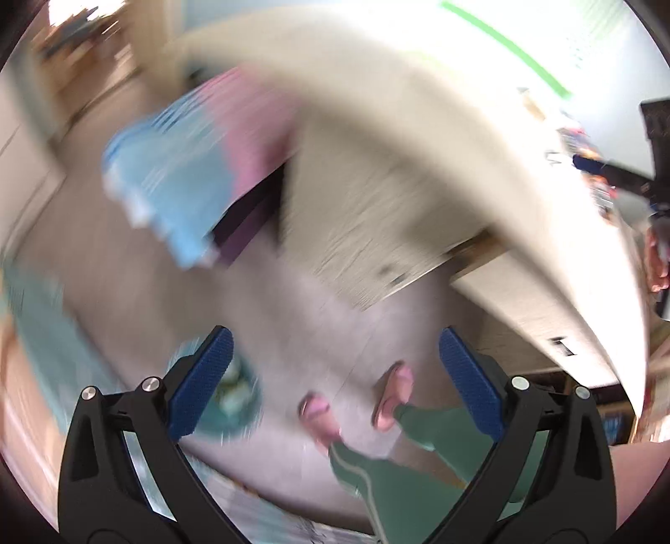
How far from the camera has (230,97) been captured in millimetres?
596

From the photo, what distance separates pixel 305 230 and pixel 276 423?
0.62 m

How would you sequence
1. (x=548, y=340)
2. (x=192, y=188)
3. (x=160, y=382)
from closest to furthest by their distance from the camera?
(x=160, y=382)
(x=548, y=340)
(x=192, y=188)

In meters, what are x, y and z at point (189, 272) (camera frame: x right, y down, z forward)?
(-0.525, 0.021, 0.821)

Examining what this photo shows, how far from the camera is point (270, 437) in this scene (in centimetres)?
69.8

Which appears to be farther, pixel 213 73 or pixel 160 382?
pixel 213 73

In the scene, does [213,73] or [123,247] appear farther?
[213,73]

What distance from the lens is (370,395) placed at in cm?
83.3

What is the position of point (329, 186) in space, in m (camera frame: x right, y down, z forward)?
(-0.011, -0.141, 0.445)

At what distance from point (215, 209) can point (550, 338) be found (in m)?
0.70

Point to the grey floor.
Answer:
[293,314]

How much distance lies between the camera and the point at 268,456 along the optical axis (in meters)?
0.67

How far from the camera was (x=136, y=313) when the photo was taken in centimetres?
71.1

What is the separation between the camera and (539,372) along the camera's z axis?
0.59 m

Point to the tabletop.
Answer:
[481, 153]

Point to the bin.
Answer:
(240, 397)

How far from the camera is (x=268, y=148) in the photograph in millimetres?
573

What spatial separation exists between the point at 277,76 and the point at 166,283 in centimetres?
83.6

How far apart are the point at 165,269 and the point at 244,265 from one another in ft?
1.02

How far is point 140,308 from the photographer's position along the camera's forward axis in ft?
2.37
